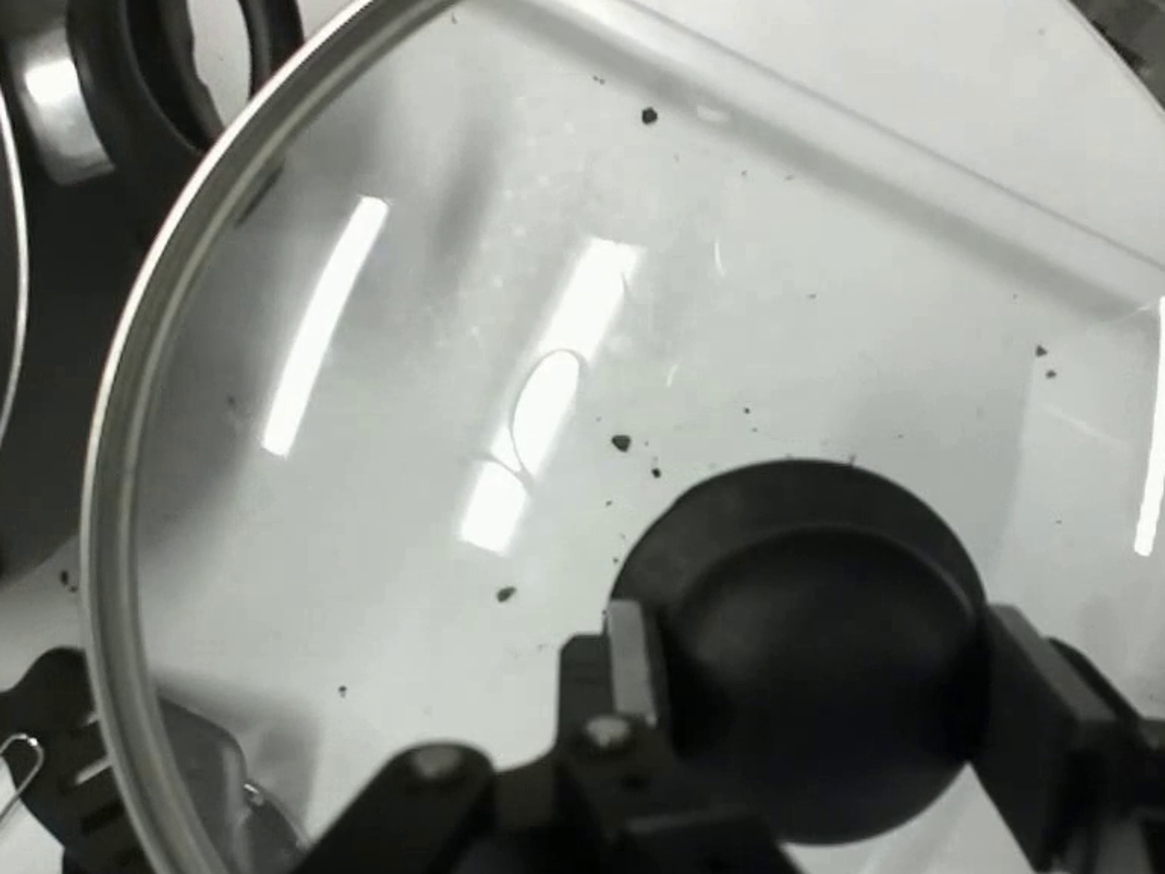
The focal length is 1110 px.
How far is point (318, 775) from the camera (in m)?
0.38
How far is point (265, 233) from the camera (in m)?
0.35
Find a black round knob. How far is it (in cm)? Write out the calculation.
Location: (799, 572)
Opposite edges: (748, 468), (893, 826)
Apparent size = sqrt((893 - 748)^2 + (826 - 468)^2) = 386 px
Actual size: about 5.6 cm
Depth = focal length * actual size / apparent size = 1110 * 5.6 / 386 = 16.1 cm
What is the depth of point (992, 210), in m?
0.32
